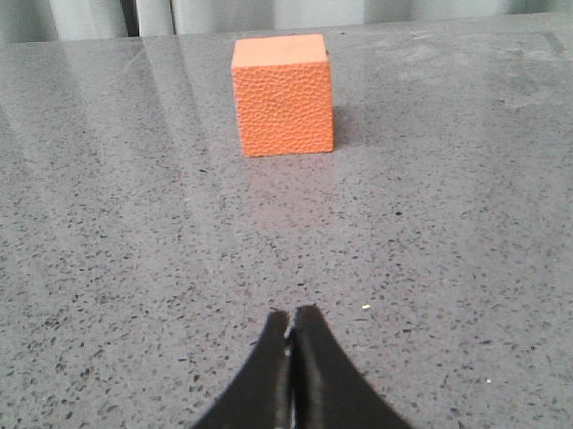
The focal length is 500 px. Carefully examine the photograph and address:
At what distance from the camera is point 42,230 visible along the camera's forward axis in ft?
0.893

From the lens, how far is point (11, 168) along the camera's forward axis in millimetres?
339

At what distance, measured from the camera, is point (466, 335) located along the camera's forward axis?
0.191 metres

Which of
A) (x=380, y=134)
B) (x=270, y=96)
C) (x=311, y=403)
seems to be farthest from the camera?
(x=380, y=134)

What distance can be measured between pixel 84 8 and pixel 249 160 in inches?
16.26

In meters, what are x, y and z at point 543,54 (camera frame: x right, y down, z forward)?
(0.233, -0.145, 0.458)

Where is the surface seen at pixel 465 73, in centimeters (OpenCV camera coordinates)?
(15.5, -12.2, 43.5)

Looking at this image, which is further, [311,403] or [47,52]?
[47,52]

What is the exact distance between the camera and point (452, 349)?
186mm

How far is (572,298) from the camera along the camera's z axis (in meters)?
0.204

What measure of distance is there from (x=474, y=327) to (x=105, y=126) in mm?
309

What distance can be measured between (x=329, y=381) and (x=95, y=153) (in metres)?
0.310

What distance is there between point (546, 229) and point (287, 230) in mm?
125

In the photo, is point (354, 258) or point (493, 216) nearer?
point (354, 258)

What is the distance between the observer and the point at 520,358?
0.594 feet

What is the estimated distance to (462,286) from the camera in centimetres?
21.4

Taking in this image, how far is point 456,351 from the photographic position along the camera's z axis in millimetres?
186

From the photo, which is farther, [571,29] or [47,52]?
[47,52]

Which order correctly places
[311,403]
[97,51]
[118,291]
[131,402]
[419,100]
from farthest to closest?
[97,51] → [419,100] → [118,291] → [131,402] → [311,403]

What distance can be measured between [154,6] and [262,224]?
450mm

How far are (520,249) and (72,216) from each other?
231mm

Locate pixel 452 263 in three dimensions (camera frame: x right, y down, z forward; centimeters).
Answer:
(7.4, 2.2, 22.6)

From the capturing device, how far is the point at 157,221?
272 millimetres
